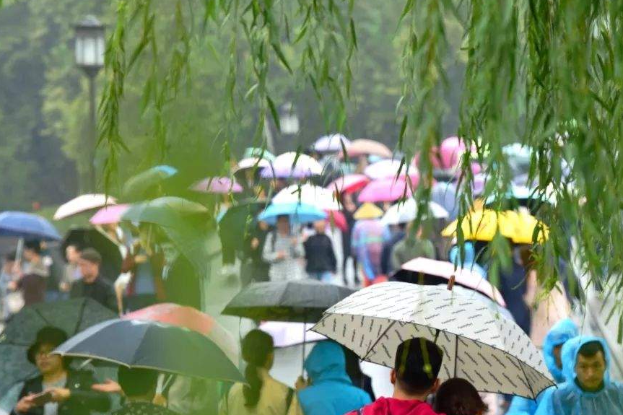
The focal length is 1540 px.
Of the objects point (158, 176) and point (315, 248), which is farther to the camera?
point (315, 248)

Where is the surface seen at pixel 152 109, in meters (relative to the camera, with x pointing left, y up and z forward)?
(0.45, 0.28, 4.38)

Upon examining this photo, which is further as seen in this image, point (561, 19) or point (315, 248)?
point (315, 248)

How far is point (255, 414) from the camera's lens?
270 inches

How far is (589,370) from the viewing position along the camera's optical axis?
6.23 meters

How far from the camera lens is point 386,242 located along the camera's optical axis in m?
20.9

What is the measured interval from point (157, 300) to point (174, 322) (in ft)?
7.59

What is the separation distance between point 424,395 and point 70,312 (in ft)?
11.9

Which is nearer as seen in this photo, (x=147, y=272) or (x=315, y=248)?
(x=147, y=272)

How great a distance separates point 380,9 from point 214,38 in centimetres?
6236

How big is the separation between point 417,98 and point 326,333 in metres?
2.59

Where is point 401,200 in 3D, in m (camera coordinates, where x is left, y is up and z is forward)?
(-0.24, 0.02, 4.18)

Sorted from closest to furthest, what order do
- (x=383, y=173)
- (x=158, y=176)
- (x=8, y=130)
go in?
(x=158, y=176), (x=383, y=173), (x=8, y=130)

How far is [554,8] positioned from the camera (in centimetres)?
415

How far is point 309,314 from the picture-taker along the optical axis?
861 centimetres

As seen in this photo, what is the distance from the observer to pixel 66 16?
202ft

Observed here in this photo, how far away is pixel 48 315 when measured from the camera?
316 inches

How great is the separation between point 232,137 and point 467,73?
76 centimetres

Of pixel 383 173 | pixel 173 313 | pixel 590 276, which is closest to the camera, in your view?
pixel 590 276

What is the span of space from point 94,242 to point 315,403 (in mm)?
5815

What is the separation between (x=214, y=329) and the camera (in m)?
4.87

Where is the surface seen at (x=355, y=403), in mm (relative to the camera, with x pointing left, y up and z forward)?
(-203, -906, 7123)

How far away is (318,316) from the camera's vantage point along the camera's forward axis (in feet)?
28.6
